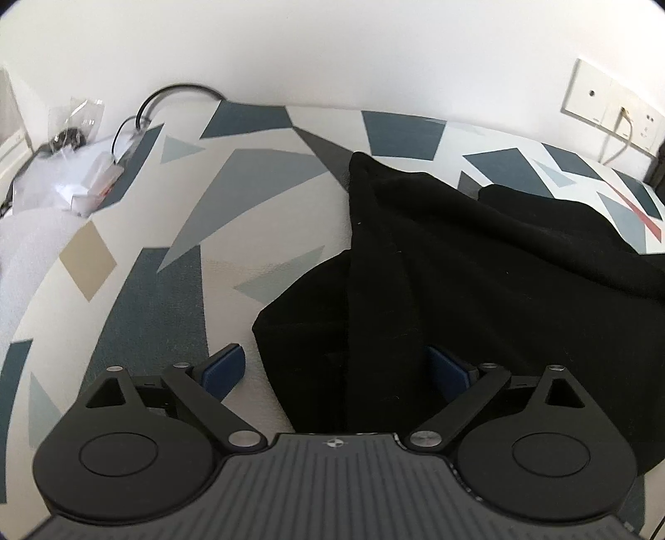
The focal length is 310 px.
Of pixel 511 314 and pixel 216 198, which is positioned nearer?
pixel 511 314

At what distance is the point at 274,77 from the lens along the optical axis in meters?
0.319

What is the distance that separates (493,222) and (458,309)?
0.078 meters

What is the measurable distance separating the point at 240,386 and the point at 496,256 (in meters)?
0.176

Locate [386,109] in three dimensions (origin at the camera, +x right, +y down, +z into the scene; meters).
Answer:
(0.065, -0.211, 0.349)

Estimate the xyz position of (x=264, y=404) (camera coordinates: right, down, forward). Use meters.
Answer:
(-0.035, 0.064, 0.142)

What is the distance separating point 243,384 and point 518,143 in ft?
1.344

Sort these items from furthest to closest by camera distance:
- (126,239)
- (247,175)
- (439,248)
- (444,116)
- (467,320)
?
(444,116), (247,175), (126,239), (439,248), (467,320)

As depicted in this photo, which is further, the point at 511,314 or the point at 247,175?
the point at 247,175

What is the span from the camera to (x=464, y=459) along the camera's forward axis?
0.051 meters

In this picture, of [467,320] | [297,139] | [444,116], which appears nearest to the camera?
[467,320]

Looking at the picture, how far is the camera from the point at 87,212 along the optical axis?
0.766 feet

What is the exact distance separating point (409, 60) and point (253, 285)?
12.40 inches

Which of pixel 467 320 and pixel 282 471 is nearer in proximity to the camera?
pixel 282 471

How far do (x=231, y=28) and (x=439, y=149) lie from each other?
0.924ft

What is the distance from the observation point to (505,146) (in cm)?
31.7

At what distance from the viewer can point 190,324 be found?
17.0cm

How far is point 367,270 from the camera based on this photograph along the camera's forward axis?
170 mm

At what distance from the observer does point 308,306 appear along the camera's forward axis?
0.168 metres

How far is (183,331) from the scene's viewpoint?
0.549 ft

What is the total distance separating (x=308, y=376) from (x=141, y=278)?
142 mm

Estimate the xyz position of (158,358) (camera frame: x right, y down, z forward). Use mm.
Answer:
(-103, 49, 157)

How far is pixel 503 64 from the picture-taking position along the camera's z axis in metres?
0.277
